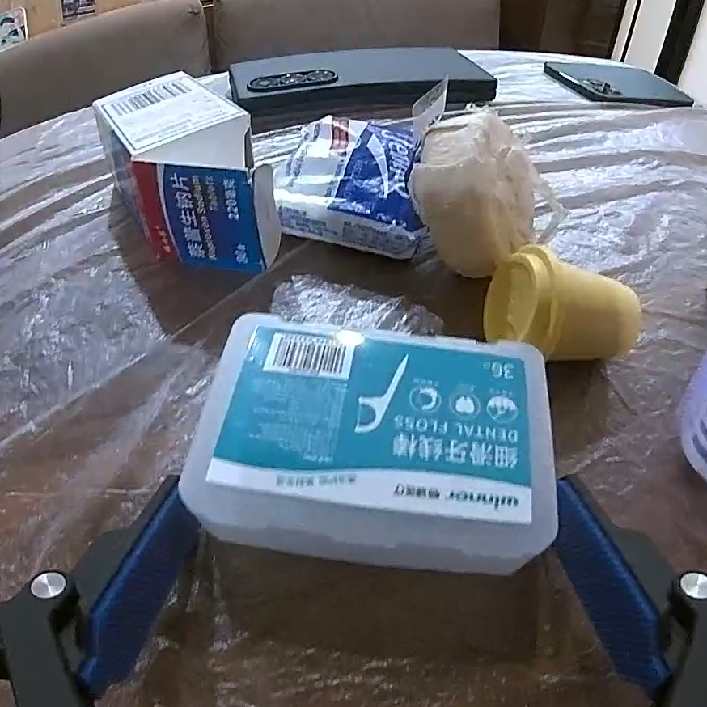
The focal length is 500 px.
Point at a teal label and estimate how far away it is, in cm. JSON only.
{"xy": [378, 437], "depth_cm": 10.2}
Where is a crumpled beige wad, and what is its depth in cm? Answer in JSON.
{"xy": [476, 194], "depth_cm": 13.8}
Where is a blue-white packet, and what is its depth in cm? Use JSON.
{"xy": [348, 185], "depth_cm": 16.7}
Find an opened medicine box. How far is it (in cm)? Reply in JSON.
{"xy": [188, 185], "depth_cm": 14.4}
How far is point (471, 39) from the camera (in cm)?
139.3
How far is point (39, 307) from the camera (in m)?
0.157
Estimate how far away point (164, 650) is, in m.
0.094
